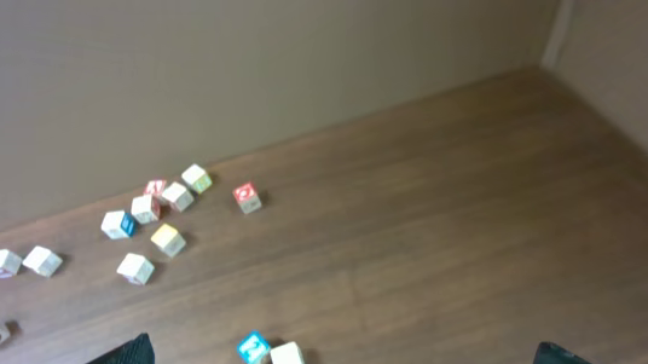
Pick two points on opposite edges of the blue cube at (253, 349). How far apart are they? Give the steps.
Physical span ~ 3.6 cm
Endpoints: (244, 340), (266, 362)
Apparent span = sqrt((266 - 244)**2 + (362 - 340)**2) = 31 px
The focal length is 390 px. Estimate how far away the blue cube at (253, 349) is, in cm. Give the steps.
Depth = focal length * physical span / apparent span = 390 * 3.6 / 31 = 45.3 cm
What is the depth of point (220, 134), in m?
0.653
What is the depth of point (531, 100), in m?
0.682
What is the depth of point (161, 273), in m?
0.561
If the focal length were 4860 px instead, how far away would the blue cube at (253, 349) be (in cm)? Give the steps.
Depth = focal length * physical span / apparent span = 4860 * 3.6 / 31 = 564.4 cm
